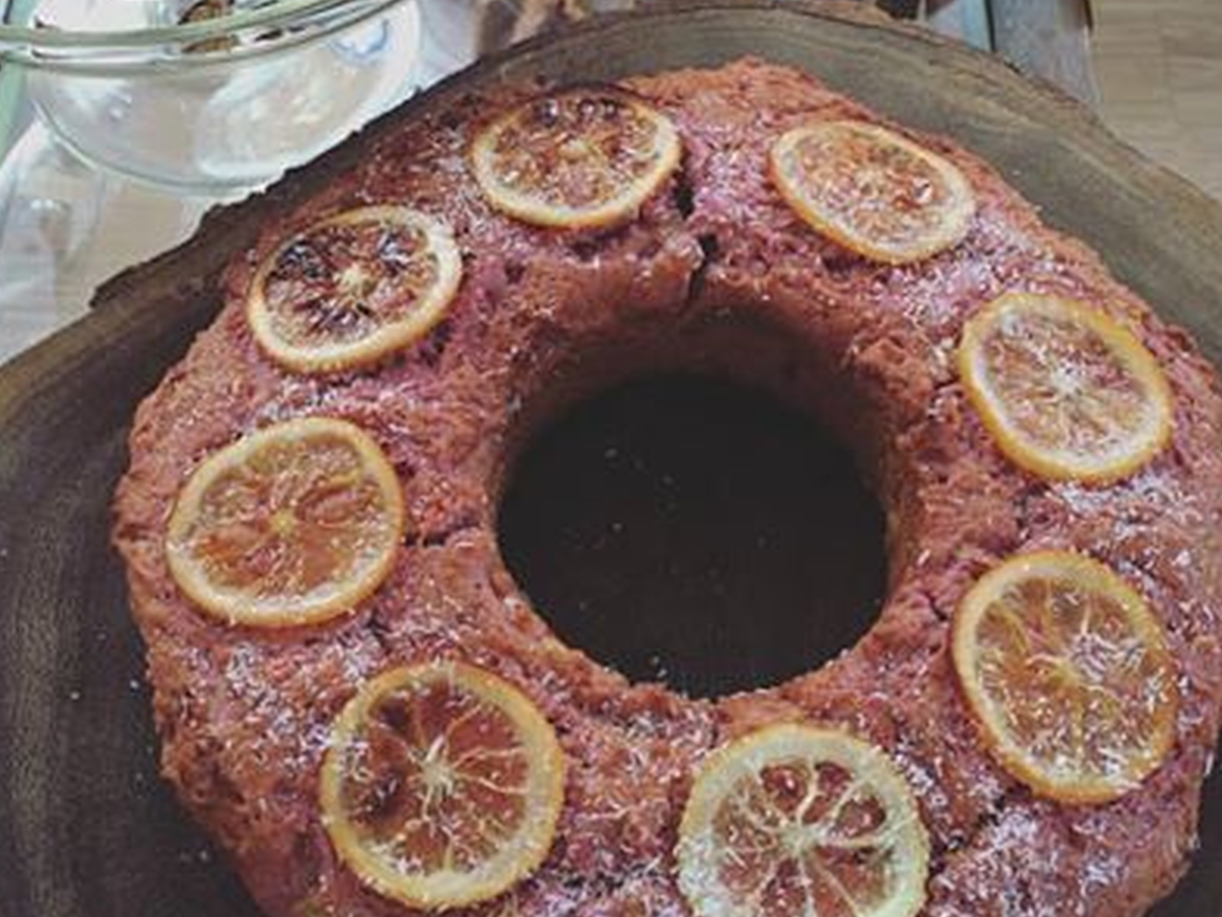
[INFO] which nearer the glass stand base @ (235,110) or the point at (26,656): the point at (26,656)
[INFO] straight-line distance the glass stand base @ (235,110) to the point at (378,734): 33.5 centimeters
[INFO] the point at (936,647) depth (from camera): 92.8 centimeters
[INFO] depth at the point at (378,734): 90.4 centimeters
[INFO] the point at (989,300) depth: 98.2 centimeters
